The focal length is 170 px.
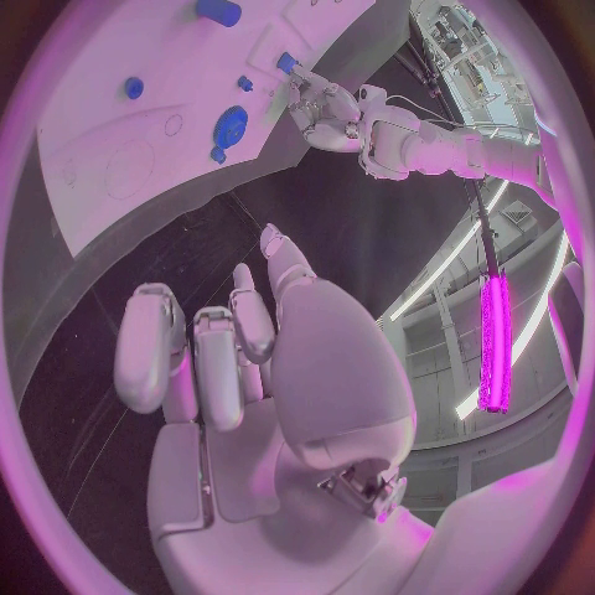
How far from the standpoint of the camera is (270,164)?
0.475 metres

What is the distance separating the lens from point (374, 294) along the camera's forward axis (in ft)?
3.650

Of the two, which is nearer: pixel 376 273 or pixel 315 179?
pixel 315 179

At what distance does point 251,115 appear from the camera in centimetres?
21.9

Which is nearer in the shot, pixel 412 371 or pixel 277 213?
pixel 277 213

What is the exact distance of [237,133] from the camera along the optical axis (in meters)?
0.204

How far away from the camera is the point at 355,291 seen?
1.129m

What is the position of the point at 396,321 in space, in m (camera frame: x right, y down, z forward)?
(1.683, 0.320, 2.372)

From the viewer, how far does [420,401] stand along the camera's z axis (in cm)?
183.8

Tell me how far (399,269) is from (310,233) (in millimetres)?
619

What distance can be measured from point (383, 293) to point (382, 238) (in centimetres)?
34.4

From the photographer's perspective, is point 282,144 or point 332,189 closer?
point 282,144

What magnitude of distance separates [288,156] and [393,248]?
2.481 feet

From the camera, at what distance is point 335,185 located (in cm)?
79.7

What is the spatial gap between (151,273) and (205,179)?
1.829 feet

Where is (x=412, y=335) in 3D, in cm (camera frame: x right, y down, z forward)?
(220.8, 56.4, 256.0)

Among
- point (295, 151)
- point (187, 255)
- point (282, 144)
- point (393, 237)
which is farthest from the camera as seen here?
point (393, 237)

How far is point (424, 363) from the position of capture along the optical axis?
2.046m

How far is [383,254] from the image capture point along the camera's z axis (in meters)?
0.940

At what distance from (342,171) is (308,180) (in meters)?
0.188

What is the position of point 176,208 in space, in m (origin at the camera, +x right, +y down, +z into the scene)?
(-0.206, -0.127, 0.244)

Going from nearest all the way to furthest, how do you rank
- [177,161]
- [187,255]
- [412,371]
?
[177,161] < [187,255] < [412,371]

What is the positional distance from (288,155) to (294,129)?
14.2 centimetres
